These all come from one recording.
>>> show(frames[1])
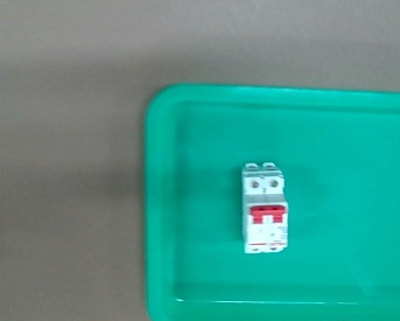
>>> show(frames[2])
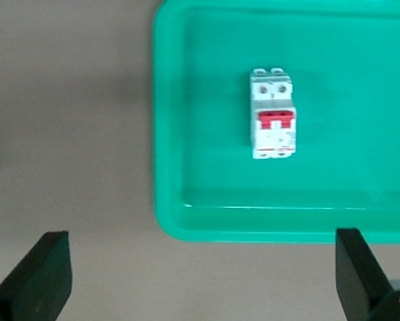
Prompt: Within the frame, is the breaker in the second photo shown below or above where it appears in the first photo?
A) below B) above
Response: B

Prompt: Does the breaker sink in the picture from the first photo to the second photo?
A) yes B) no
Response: B

